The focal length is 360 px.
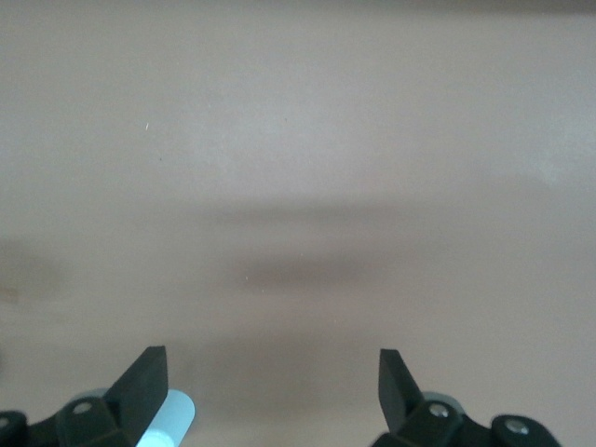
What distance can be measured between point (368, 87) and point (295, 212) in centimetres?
21.0

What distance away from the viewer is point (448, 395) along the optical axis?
1.985ft

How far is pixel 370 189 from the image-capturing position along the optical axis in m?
0.540

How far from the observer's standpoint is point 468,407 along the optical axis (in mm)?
611

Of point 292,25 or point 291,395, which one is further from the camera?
point 291,395

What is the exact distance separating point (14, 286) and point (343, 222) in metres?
0.499

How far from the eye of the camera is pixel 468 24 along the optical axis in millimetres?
511

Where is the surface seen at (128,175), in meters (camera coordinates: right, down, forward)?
(-0.246, -0.071, 0.515)

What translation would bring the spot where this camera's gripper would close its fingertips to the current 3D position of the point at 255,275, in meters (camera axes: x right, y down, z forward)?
(-0.057, 0.017, 0.386)

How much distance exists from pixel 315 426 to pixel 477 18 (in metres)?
0.678

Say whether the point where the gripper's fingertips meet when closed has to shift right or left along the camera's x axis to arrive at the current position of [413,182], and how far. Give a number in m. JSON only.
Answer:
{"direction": "right", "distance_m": 0.182}

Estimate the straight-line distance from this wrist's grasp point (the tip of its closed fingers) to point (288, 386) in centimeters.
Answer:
46.7

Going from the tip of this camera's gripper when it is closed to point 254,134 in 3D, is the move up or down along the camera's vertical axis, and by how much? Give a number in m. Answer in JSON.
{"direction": "up", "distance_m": 0.189}

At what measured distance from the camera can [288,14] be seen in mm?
494

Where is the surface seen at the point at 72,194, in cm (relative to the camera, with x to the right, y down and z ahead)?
(-32.8, -4.4, 51.4)

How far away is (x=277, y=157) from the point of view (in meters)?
0.524

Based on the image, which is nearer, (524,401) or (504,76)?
(504,76)

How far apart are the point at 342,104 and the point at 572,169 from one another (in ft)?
1.228

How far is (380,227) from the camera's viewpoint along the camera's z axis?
21.67 inches

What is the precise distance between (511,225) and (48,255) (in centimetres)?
70.5

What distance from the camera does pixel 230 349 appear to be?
567 millimetres

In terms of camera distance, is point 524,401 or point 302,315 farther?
point 524,401

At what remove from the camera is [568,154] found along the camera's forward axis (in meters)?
0.550

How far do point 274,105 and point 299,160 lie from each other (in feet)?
0.279

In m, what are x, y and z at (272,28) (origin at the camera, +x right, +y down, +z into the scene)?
(-0.039, -0.272, 0.496)
